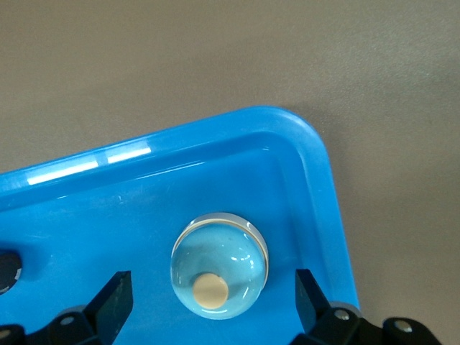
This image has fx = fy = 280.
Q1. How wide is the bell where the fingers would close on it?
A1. Looks like 6.0cm.

